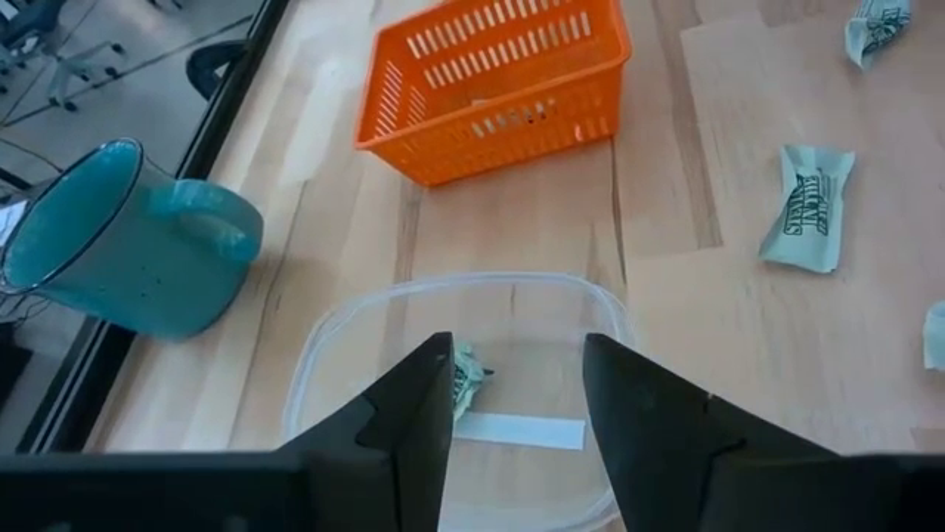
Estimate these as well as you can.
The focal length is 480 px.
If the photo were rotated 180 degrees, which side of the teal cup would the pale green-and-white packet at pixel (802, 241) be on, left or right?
left

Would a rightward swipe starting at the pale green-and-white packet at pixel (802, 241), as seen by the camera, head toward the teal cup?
no

